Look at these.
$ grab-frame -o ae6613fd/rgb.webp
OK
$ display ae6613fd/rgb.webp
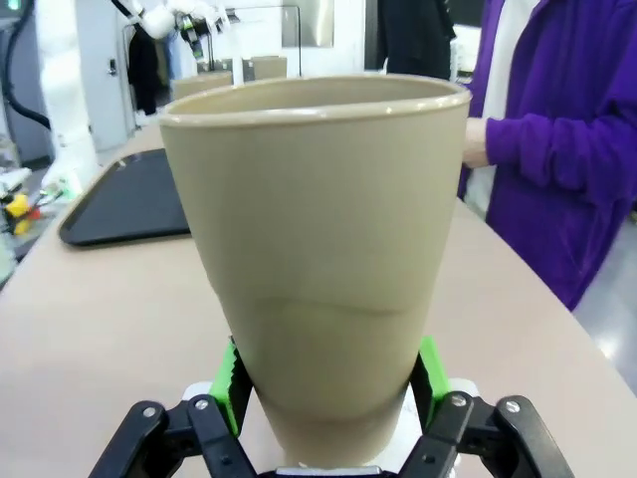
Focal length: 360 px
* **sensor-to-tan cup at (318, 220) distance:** 2.5in
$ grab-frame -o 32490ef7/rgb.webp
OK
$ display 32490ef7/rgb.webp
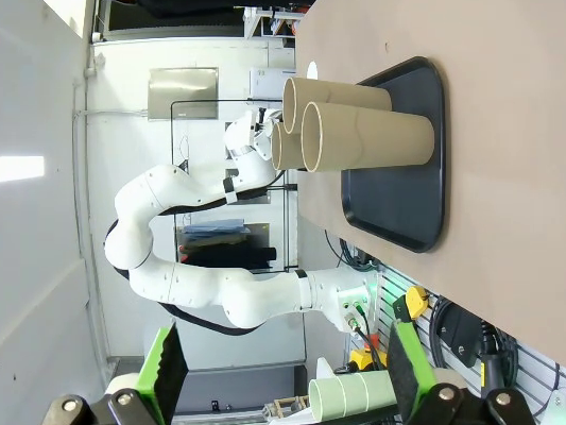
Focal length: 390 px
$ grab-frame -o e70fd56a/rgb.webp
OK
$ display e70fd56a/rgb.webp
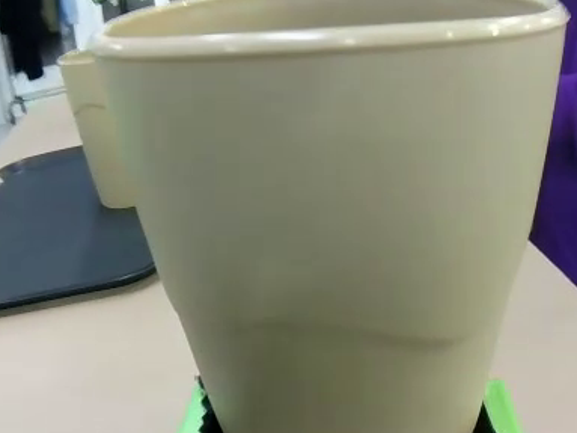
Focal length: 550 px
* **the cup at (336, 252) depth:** 2.6in
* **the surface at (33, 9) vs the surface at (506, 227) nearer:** the surface at (506, 227)
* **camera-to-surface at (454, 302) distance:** 3.0in
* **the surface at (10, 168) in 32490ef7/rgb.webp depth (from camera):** 91.6in
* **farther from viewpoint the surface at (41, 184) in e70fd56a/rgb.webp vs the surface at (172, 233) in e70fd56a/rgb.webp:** the surface at (41, 184) in e70fd56a/rgb.webp
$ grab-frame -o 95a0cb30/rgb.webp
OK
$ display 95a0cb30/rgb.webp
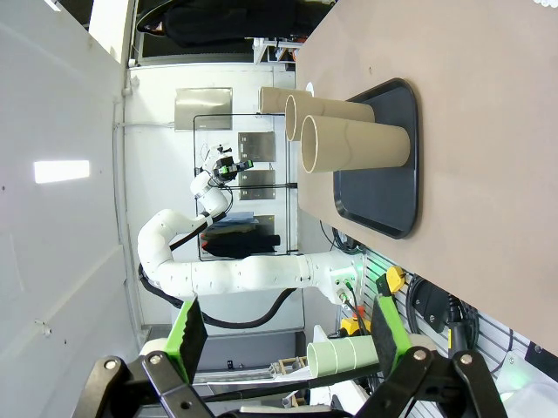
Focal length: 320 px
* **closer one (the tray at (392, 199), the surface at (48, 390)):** the tray at (392, 199)
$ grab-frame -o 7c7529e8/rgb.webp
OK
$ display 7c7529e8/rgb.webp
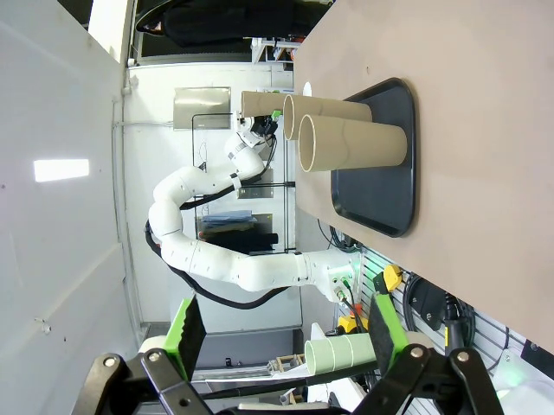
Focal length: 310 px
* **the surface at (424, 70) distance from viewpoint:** 15.4in
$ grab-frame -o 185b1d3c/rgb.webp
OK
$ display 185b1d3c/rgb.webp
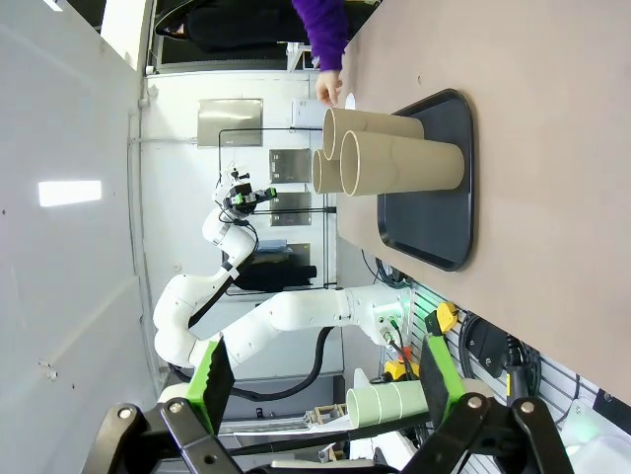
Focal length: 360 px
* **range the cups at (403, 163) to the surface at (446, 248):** 6.4in
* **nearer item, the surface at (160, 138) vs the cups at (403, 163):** the cups at (403, 163)
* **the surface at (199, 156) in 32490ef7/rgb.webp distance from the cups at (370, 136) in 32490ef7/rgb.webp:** 153.2in
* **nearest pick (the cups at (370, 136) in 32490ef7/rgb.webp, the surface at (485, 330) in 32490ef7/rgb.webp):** the cups at (370, 136) in 32490ef7/rgb.webp
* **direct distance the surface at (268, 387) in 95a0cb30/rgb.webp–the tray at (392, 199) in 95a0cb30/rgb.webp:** 18.3in
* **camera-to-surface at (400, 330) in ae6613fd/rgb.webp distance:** 3.6in
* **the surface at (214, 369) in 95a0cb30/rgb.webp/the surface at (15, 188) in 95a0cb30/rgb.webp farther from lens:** the surface at (214, 369) in 95a0cb30/rgb.webp
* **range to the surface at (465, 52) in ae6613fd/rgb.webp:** 102.9in
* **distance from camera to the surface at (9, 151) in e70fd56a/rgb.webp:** 29.9in
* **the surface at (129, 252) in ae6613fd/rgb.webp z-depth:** 14.4in
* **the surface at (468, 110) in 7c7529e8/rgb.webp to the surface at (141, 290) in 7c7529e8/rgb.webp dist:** 181.6in
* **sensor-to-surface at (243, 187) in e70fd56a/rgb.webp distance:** 2.5in
